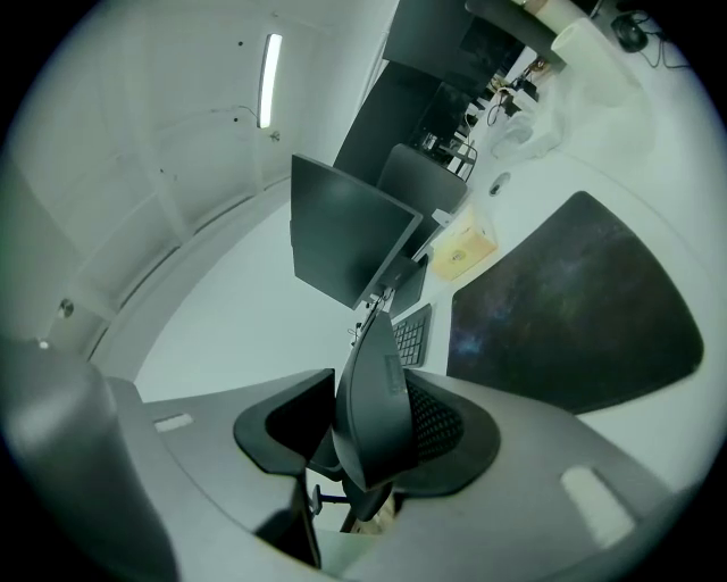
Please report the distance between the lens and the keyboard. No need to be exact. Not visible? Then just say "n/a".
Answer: Maybe 36 cm.
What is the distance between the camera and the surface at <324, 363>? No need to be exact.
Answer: Depth: 156 cm.
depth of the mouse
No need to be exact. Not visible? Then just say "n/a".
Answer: Roughly 8 cm.
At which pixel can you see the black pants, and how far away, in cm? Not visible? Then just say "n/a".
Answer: n/a
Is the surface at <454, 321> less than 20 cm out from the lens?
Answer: No.
